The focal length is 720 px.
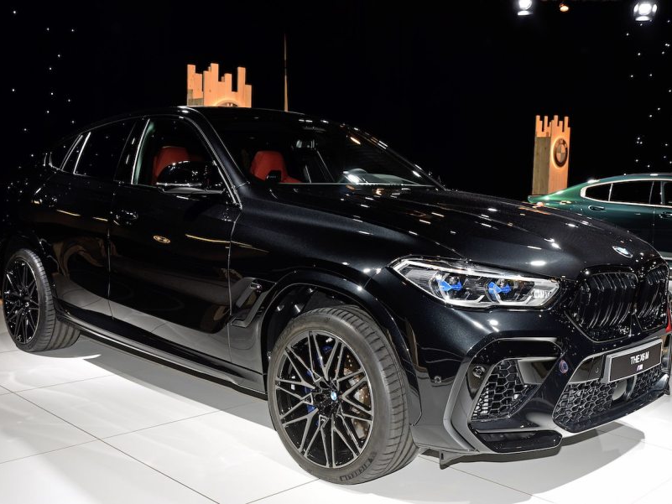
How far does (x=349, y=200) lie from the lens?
9.34 feet

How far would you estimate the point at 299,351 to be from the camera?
8.84 ft

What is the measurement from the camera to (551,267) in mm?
2392

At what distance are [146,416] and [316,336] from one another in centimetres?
123

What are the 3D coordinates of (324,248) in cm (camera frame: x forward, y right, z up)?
(259, -4, 1)

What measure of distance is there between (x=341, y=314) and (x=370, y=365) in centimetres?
21

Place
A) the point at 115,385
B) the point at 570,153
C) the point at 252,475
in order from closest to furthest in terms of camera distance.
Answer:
1. the point at 252,475
2. the point at 115,385
3. the point at 570,153

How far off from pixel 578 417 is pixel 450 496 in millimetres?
549

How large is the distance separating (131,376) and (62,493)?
149 centimetres

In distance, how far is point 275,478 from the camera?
2742 millimetres

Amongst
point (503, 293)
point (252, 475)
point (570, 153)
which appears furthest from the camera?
point (570, 153)

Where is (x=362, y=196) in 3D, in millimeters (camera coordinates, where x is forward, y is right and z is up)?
(2956, 109, 226)

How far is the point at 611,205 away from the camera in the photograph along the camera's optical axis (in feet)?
27.4

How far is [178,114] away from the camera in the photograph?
343cm

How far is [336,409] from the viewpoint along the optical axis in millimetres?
2606

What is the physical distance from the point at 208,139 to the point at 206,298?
0.71 m

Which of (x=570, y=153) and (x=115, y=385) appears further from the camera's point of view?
(x=570, y=153)

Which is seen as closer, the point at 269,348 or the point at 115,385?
the point at 269,348

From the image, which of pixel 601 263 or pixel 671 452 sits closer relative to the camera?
pixel 601 263

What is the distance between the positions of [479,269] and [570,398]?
0.54 metres

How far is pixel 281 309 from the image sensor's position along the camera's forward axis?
2780 millimetres

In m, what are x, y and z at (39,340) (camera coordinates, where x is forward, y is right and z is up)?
(4.30, -1.78, -0.53)

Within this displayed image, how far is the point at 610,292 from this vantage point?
2.51 meters
